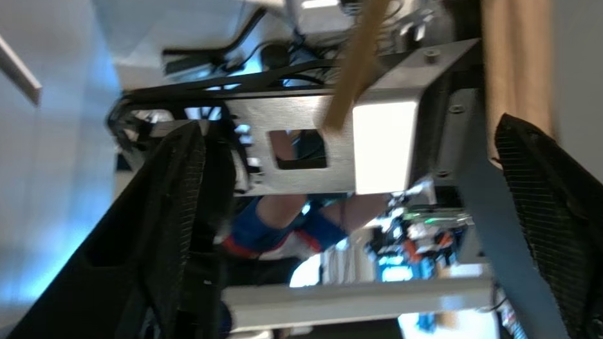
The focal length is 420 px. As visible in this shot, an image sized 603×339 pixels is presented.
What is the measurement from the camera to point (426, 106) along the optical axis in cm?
33.5

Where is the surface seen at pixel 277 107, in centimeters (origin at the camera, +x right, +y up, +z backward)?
(-2.1, 5.3, -35.7)

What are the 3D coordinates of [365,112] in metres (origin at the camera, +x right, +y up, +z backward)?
(0.053, 0.047, -0.341)

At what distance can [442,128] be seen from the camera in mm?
362

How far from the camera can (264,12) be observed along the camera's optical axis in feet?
3.888

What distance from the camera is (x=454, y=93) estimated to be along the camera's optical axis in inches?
13.40

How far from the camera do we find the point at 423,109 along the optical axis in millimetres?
333

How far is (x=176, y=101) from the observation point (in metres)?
0.371

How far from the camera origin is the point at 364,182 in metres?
0.404

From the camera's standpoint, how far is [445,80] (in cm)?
33.3

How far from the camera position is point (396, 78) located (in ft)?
1.114
